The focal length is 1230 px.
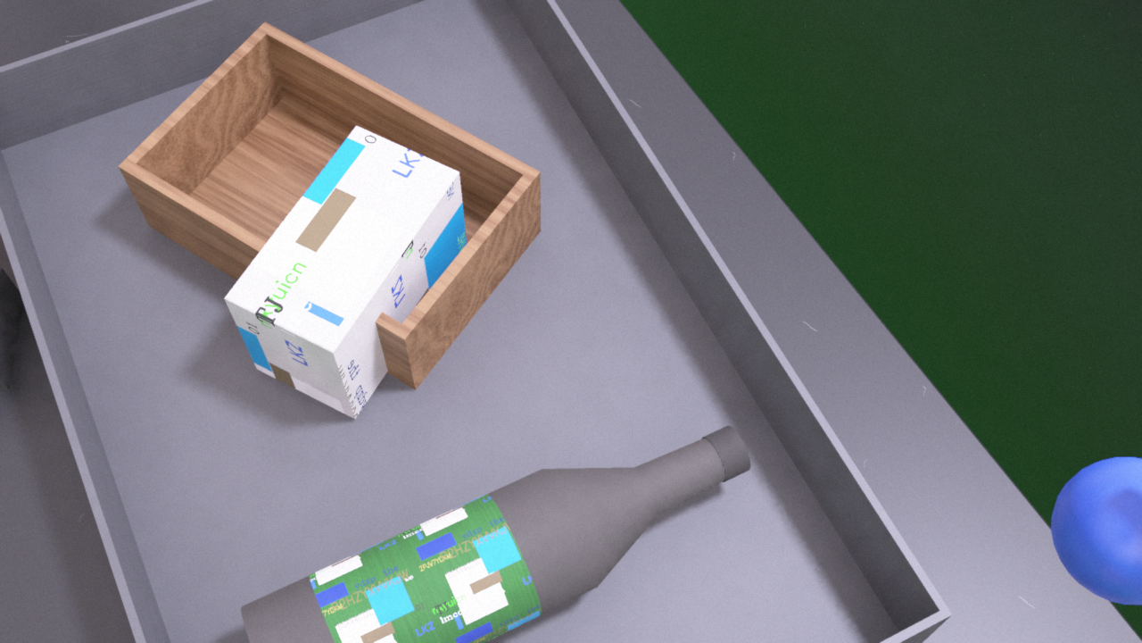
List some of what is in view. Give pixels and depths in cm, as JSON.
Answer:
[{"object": "box", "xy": [349, 268], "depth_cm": 73.9}]

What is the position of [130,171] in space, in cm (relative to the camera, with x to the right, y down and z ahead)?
(-28.6, -9.7, 80.2)

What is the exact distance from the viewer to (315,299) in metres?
0.728

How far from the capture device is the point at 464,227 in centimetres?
82.8

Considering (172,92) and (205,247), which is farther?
(172,92)

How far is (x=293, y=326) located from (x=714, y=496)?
0.917ft

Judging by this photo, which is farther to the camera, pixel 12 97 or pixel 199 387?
pixel 12 97

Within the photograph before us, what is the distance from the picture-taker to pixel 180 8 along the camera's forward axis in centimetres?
86.8

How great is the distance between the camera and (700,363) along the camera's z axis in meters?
0.822

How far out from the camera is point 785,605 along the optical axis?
0.745 metres

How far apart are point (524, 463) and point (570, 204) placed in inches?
7.88

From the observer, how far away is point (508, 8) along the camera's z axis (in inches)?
38.13

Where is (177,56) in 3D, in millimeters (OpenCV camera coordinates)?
(-287, -193, 900)

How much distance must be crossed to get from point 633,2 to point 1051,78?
2.176 ft

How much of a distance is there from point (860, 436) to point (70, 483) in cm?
50.4

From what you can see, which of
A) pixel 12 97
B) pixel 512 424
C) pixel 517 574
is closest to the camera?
pixel 517 574

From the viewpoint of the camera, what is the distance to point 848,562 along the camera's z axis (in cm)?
75.8

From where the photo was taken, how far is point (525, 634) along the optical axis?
2.408 feet
